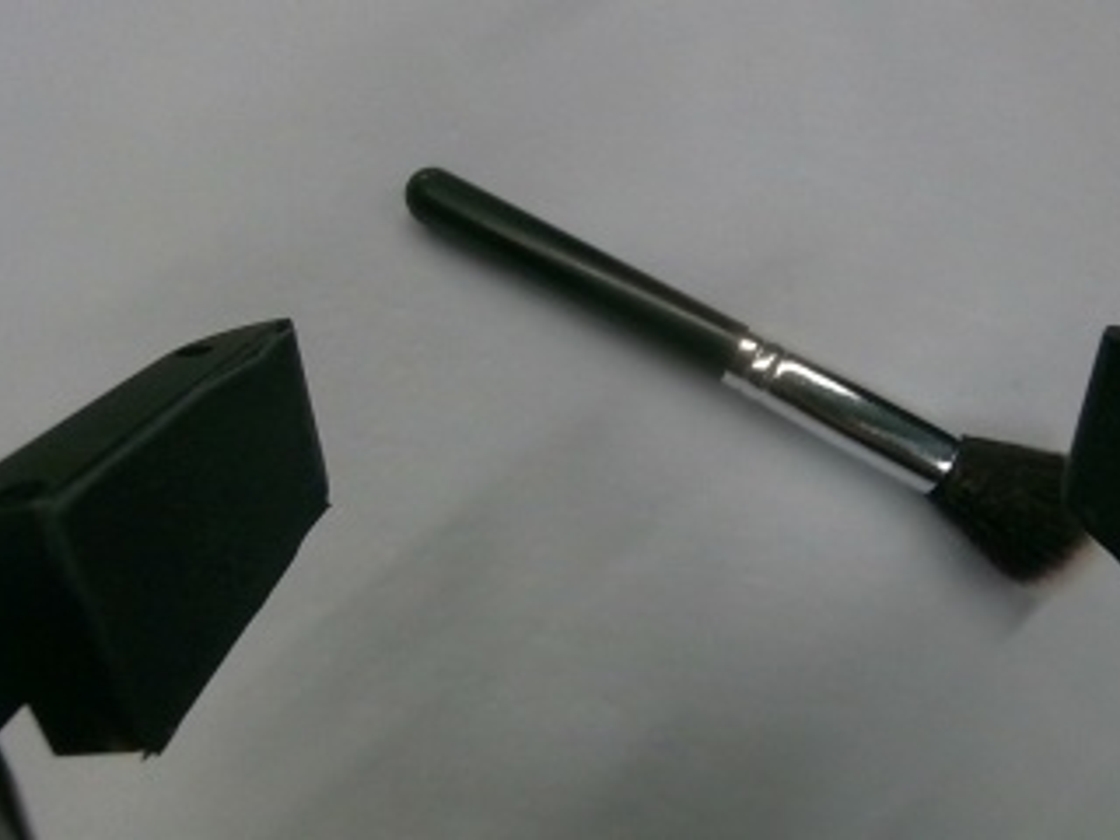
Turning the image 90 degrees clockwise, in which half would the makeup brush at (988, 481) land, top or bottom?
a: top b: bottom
b
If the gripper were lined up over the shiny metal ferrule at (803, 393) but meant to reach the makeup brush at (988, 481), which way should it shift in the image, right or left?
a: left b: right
b
